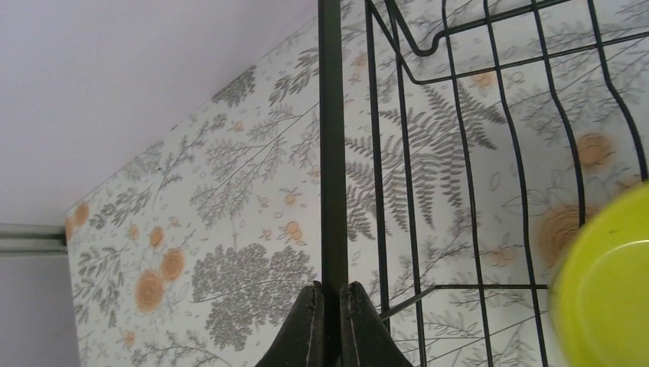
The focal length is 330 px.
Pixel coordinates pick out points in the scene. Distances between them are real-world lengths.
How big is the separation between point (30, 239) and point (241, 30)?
1.254 ft

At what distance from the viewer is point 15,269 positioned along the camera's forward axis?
0.39m

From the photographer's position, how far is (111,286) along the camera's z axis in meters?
0.36

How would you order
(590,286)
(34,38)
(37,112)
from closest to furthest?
(590,286) < (34,38) < (37,112)

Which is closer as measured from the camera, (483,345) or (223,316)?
(483,345)

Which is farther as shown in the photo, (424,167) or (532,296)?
(424,167)

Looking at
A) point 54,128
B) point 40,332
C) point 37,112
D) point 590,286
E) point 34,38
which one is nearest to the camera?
point 590,286

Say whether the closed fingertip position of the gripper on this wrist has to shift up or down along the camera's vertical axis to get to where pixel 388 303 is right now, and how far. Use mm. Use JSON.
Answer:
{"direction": "down", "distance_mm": 49}

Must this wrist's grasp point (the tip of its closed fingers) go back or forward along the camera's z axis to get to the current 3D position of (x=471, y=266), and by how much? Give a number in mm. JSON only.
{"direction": "forward", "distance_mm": 118}

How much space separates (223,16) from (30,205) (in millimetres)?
327

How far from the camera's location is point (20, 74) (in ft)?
0.81

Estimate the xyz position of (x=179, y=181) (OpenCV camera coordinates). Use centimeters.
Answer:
(-15.2, -0.1, 34.2)

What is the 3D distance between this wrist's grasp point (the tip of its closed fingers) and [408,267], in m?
0.15

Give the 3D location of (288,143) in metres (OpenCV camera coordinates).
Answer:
(-0.033, -0.035, 0.292)

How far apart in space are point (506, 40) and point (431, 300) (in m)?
0.19

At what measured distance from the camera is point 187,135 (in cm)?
35.0

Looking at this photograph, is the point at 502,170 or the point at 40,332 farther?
the point at 40,332

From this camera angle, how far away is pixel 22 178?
34.0 centimetres

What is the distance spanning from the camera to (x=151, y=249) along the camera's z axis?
1.122 ft

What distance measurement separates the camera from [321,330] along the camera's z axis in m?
0.07

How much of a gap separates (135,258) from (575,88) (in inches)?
16.25

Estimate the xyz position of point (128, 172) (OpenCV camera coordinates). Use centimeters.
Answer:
(-22.8, -1.2, 38.0)

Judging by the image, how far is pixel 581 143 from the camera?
20.0cm

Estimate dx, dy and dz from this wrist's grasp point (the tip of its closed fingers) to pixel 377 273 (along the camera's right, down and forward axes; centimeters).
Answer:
(3.6, 3.1, 14.3)

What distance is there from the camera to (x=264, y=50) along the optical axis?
12.51 inches

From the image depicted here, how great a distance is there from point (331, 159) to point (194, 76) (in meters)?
0.27

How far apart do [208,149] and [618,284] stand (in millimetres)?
325
